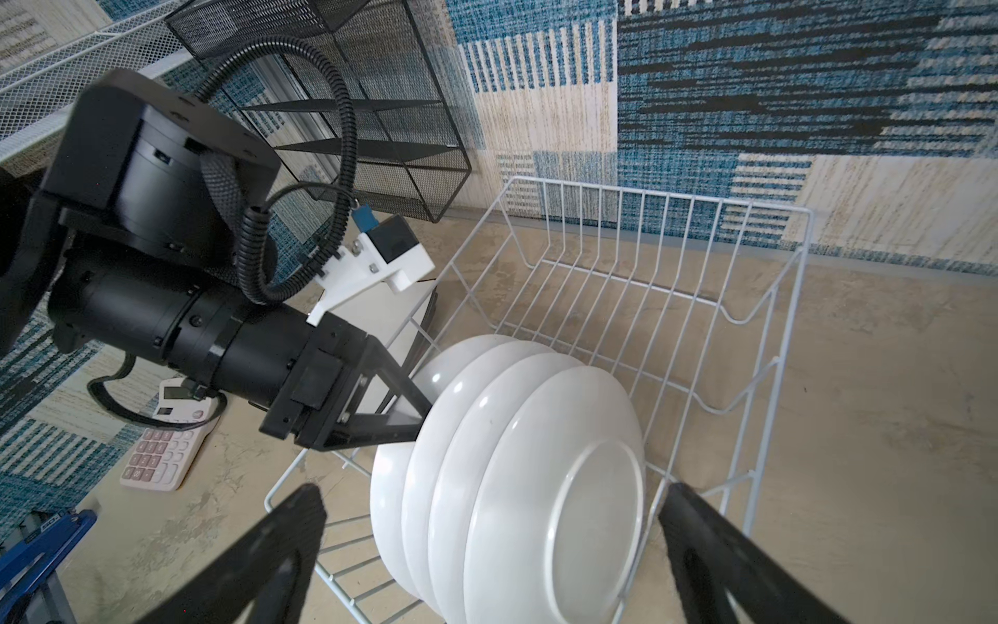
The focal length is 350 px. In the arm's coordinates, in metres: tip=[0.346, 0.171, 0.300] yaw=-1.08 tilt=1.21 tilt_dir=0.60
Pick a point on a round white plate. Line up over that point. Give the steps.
Round white plate: at (556, 516)
Going straight down, the gripper lands at: (559, 577)
Offset right in the picture ≈ 0.004 m
Offset up in the picture ≈ 0.025 m
Picture right, in the arm's axes = (cos(yaw), sin(yaw)) = (cos(-1.08), sin(-1.08)) = (0.471, -0.882)
Picture up, in the arm's axes = (-sin(yaw), cos(yaw)) = (0.882, 0.471)
Move = offset right · picture right + offset up · picture up = 0.004 · (0.471, -0.882) + 0.025 · (0.882, 0.471) = (0.024, 0.008) m
Goal = tip + move = (0.346, 0.171) + (0.024, 0.008) = (0.370, 0.179) m
Length of the move = √(0.024² + 0.008²) = 0.025 m
Lined up already (within 0.02 m)? 0.025 ≥ 0.02, so no
